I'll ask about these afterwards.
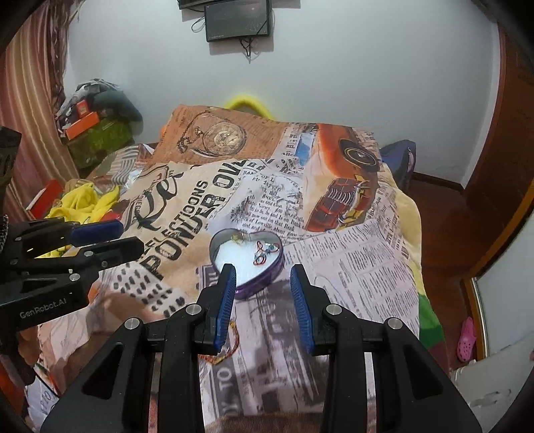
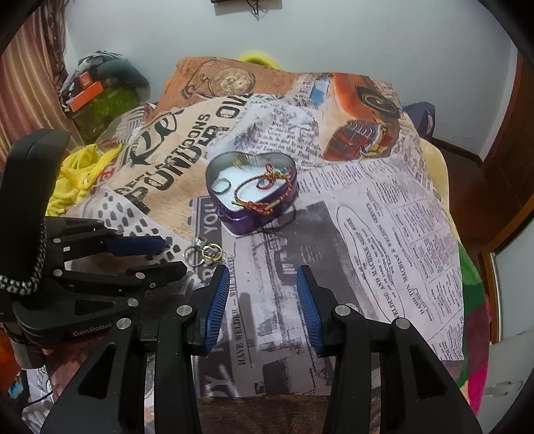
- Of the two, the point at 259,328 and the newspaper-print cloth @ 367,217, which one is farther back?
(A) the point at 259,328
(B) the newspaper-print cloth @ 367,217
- (B) the newspaper-print cloth @ 367,217
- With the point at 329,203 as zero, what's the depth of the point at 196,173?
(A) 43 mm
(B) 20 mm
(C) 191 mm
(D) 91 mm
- (A) 43 mm
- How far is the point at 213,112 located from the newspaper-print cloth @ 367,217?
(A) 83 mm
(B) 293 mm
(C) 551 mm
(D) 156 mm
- (B) 293 mm
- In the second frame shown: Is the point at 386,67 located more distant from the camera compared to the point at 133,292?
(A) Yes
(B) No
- (A) Yes
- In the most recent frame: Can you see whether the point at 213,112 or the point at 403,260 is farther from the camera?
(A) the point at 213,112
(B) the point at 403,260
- (A) the point at 213,112
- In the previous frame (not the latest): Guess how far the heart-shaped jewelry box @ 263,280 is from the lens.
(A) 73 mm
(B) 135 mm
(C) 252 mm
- (C) 252 mm
